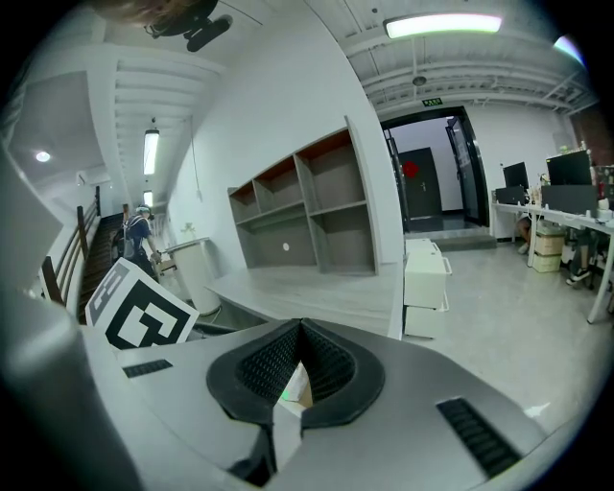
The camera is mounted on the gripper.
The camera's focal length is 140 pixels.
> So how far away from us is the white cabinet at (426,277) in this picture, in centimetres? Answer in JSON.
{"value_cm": 71.7}
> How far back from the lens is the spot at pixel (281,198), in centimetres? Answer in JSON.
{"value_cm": 82.9}
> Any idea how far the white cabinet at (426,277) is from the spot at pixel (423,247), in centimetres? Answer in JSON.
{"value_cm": 51.5}
